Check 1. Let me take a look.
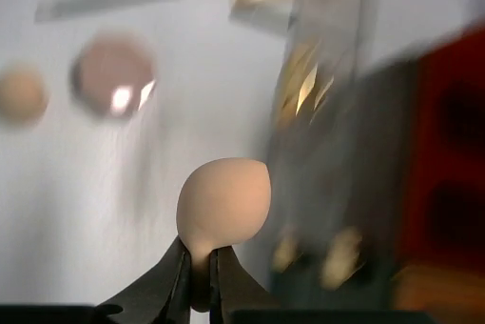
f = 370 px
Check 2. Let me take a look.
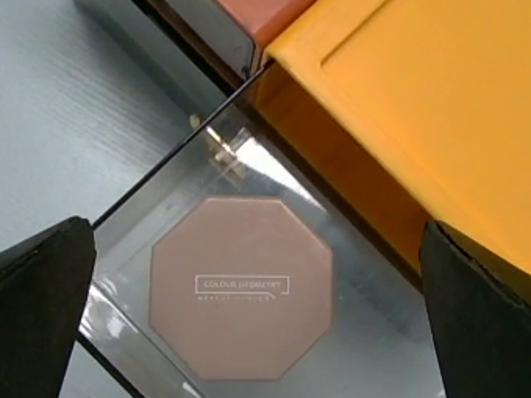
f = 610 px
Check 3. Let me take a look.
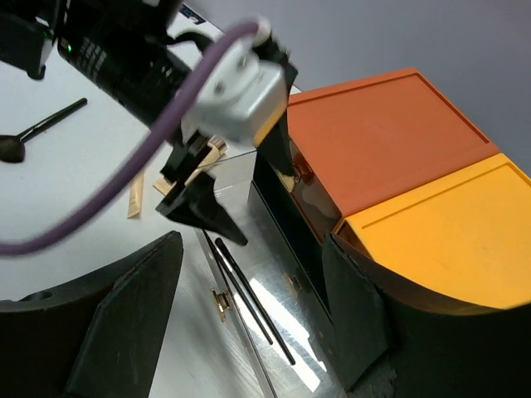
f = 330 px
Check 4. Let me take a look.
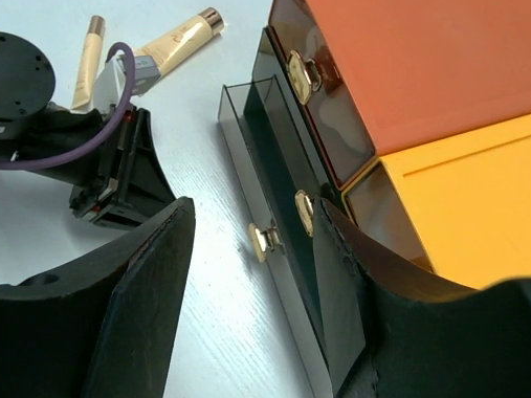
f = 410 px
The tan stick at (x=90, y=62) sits 40.9 centimeters from the gripper's fingertips.
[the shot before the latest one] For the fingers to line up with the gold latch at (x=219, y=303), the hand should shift 4.4 centimeters left.
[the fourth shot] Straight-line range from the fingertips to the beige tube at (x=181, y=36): 40.8 centimeters.
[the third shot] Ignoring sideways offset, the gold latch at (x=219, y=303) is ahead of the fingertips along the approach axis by 5.6 centimeters.
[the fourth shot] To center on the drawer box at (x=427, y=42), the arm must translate right.
